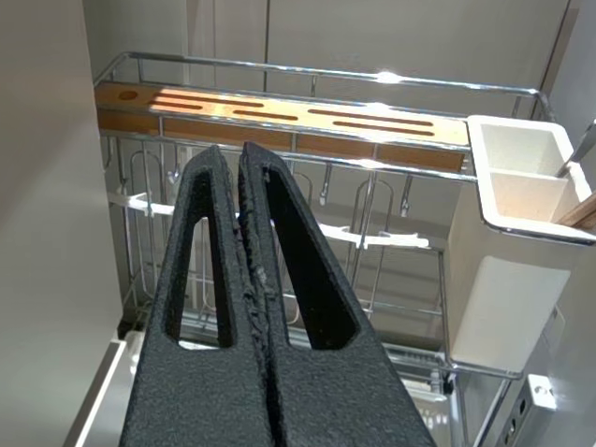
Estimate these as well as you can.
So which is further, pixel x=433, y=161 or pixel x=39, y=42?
pixel x=433, y=161

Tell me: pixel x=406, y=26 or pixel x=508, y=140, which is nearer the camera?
pixel x=508, y=140

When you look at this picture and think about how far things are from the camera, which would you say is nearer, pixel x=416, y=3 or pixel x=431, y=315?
pixel x=416, y=3

